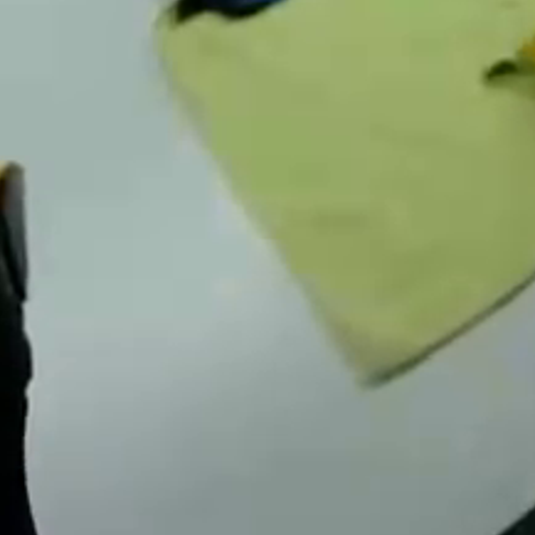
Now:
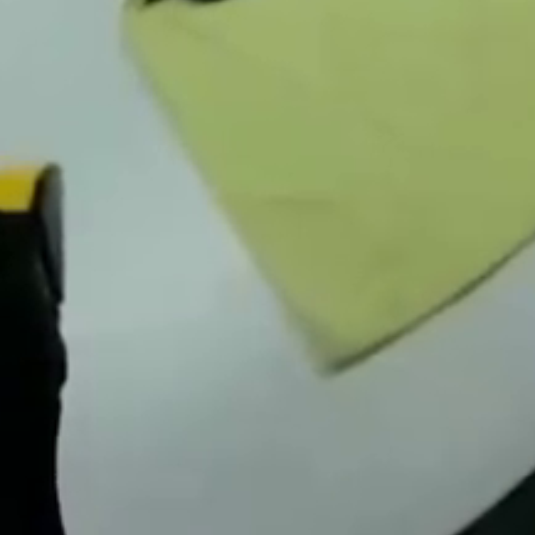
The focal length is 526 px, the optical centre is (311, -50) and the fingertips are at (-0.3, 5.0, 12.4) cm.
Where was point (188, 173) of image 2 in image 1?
[222, 190]
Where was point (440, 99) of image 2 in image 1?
[473, 111]
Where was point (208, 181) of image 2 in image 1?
[241, 197]
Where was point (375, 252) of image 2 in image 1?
[413, 264]
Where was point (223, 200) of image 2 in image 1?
[256, 216]
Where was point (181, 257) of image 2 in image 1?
[216, 273]
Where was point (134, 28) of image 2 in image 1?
[166, 47]
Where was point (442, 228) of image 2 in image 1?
[479, 237]
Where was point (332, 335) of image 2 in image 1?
[371, 347]
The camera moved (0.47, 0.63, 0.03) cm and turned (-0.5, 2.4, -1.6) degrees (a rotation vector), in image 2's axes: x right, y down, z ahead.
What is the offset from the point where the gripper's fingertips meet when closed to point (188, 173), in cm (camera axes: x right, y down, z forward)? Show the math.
Match in image 1: (222, 190)
Lens distortion: too large to triangulate
Depth ≈ 22.2 cm
Right of the camera ≈ -5.6 cm
Down from the camera ≈ 10.3 cm
Offset = (right, down, depth) - fingertips = (-5.6, 10.3, 22.2) - (-0.3, 5.0, 12.4) = (-5.3, 5.3, 9.8) cm
If I closed now, would that point be between the fingertips? no
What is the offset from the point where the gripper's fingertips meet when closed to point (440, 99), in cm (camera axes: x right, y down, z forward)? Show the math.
Match in image 1: (473, 111)
Lens distortion: too large to triangulate
Depth ≈ 26.1 cm
Right of the camera ≈ 6.7 cm
Down from the camera ≈ 7.8 cm
Offset = (right, down, depth) - fingertips = (6.7, 7.8, 26.1) - (-0.3, 5.0, 12.4) = (7.0, 2.8, 13.7) cm
If I closed now, would that point be between the fingertips? no
